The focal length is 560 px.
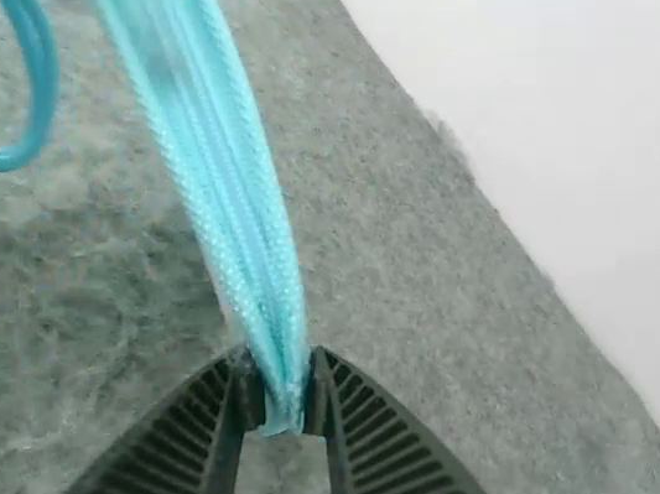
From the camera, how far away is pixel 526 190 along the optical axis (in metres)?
0.492

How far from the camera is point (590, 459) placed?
0.388m

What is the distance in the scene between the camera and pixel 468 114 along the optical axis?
502 mm

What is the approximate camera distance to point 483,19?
466 mm

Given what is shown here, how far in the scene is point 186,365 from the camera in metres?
0.277

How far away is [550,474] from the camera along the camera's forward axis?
1.196 ft

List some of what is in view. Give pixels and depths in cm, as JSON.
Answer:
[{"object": "pouch", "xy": [219, 177], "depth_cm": 11.1}]

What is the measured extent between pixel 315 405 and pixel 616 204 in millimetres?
418

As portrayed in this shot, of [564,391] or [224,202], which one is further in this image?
[564,391]

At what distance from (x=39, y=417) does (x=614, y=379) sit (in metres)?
0.409

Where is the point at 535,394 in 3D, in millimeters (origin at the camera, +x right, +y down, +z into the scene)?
(145, 104, 391)

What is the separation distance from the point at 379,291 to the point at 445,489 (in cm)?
28.2

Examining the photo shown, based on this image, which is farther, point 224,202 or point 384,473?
point 224,202

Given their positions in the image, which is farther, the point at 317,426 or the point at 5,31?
the point at 5,31

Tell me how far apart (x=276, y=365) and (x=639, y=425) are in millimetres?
421

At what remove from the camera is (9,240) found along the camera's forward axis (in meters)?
0.263

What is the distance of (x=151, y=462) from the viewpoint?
3.49 inches

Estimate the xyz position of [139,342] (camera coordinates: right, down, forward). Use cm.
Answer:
(-9.3, 4.7, 27.1)
